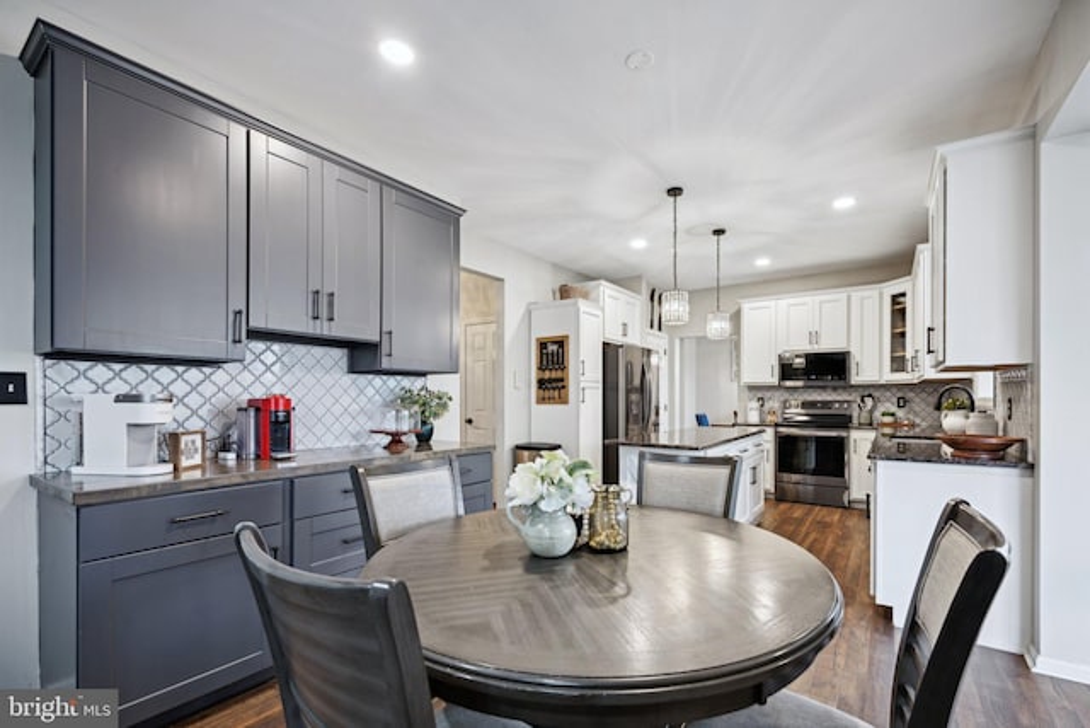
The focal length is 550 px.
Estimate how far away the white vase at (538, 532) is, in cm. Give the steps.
Edge pixels: (508, 521), (574, 521)
Physical size ≈ 16.5 cm
Size in pixels = 574 − 508 = 66 px
Distance from the camera = focal length × physical size / size in pixels = 550 × 16.5 / 66 = 137.5 cm
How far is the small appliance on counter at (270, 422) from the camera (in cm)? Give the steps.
Edge pixels: (272, 394), (271, 459)
Physical size ≈ 30.5 cm
Size in pixels = √((272 − 271)² + (459 − 394)²) = 65 px
Distance from the camera = focal length × physical size / size in pixels = 550 × 30.5 / 65 = 258.1 cm
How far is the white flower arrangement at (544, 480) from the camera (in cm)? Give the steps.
Edge pixels: (508, 480), (594, 480)
Physical size ≈ 21.0 cm
Size in pixels = 594 − 508 = 86 px
Distance from the camera = focal length × physical size / size in pixels = 550 × 21.0 / 86 = 134.3 cm
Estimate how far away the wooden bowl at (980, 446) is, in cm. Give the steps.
Edge pixels: (938, 439), (1022, 441)
Physical size ≈ 40.1 cm
Size in pixels = √((1022 − 938)² + (441 − 439)²) = 84 px
Distance from the camera = focal length × physical size / size in pixels = 550 × 40.1 / 84 = 262.6 cm
